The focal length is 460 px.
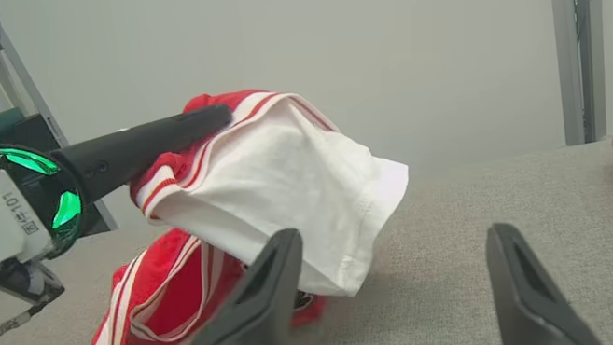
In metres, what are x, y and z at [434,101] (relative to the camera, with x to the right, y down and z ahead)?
(0.214, -0.121, 0.760)

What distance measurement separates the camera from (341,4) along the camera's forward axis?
741mm

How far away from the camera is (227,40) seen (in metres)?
0.82

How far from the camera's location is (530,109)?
71.8 cm

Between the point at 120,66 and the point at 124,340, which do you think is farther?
the point at 120,66

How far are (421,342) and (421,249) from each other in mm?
97

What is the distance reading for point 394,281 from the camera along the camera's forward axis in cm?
32.4

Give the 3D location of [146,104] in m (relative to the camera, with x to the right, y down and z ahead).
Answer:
(-0.290, -0.123, 0.923)

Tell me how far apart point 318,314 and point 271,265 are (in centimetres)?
24.0

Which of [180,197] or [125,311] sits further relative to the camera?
[125,311]

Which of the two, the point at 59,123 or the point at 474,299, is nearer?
the point at 474,299

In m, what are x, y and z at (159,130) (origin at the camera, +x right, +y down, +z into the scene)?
(-0.066, -0.019, 0.228)

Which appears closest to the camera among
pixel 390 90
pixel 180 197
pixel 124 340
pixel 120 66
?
pixel 180 197

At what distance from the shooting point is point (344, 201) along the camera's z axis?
9.72 inches

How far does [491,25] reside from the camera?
0.69m

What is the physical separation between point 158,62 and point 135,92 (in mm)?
80

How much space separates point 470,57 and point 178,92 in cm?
51.9

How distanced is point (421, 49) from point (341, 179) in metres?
0.55

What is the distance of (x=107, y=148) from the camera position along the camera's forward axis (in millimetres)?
218

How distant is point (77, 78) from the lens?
94.0 centimetres

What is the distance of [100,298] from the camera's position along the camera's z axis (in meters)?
0.46

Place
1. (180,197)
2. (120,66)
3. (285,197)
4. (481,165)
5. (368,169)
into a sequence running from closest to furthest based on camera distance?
1. (180,197)
2. (285,197)
3. (368,169)
4. (481,165)
5. (120,66)

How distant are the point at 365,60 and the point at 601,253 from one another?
0.55 meters
